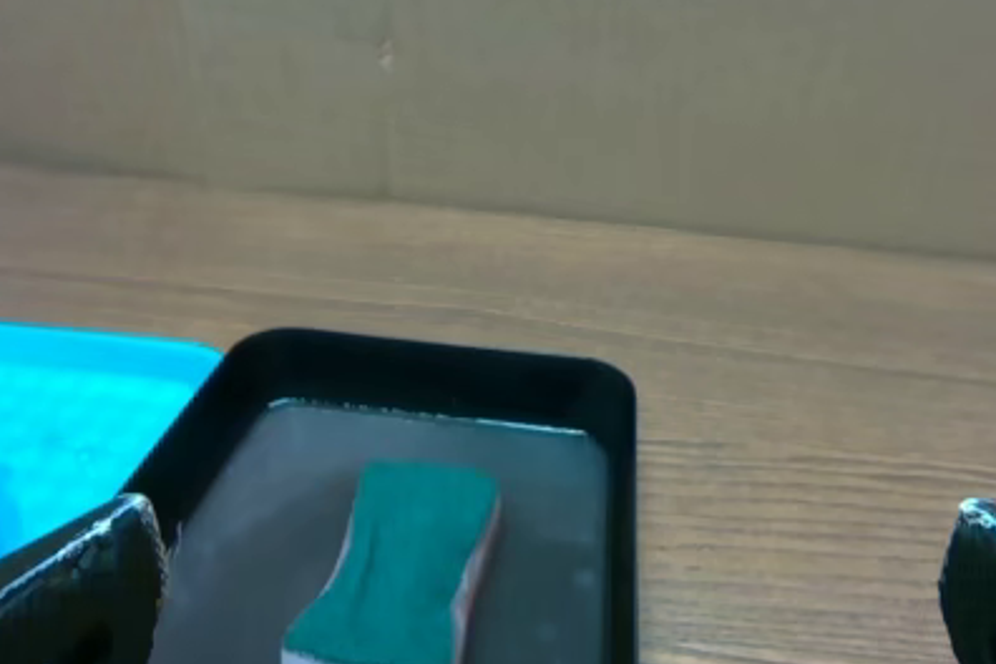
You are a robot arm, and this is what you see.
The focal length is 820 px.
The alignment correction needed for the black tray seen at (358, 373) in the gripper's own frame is 3.7 in to the left and 5.9 in down.
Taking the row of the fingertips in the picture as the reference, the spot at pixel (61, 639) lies below it.
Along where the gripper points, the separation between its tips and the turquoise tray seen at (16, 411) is 9.5 in.
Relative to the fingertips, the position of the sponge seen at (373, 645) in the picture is lower.
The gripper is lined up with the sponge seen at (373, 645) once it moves 2.2 in to the left and 5.8 in down.
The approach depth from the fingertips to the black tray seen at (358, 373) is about 10.2 in.
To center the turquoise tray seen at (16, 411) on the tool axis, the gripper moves 9.9 in to the left and 6.3 in down.
